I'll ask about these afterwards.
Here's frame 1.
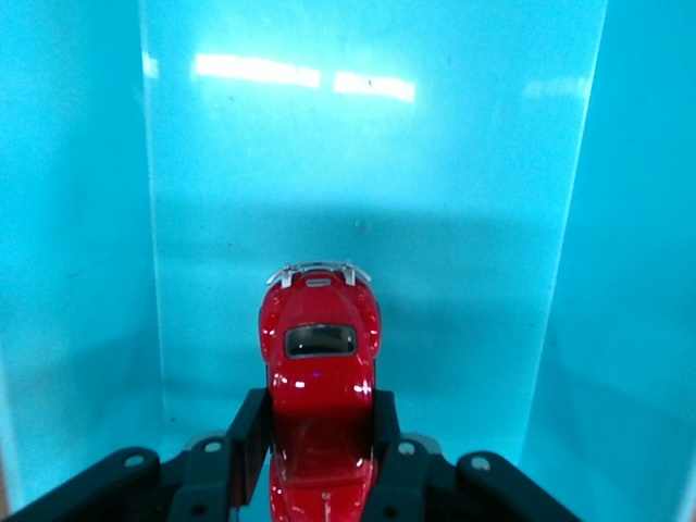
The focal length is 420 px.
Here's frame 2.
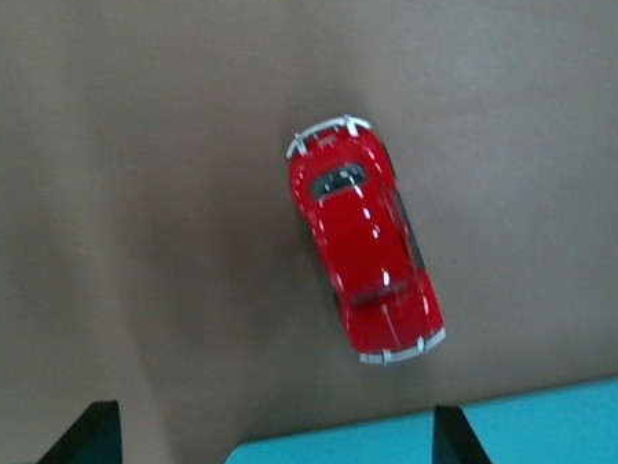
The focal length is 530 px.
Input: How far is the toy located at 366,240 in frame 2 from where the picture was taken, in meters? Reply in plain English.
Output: The toy located at 366,240 in frame 2 appears at a camera distance of 0.220 meters.
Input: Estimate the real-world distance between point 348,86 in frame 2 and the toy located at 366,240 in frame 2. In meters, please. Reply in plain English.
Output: Going straight from point 348,86 in frame 2 to the toy located at 366,240 in frame 2 covers 0.071 meters.
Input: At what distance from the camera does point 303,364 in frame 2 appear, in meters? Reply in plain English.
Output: The z-distance from the camera to point 303,364 in frame 2 is 0.271 meters.
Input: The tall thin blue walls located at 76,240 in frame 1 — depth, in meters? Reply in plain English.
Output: The tall thin blue walls located at 76,240 in frame 1 appears at a camera distance of 0.173 meters.
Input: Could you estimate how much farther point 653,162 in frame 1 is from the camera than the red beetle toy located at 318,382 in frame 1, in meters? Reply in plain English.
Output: The depth offset of point 653,162 in frame 1 relative to the red beetle toy located at 318,382 in frame 1 is 0.032 meters.
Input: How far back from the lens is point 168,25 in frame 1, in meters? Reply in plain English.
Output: The distance from the camera to point 168,25 in frame 1 comes out to 0.199 meters.
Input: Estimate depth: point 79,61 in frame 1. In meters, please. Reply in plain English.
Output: The distance from the camera to point 79,61 in frame 1 is 0.165 meters.
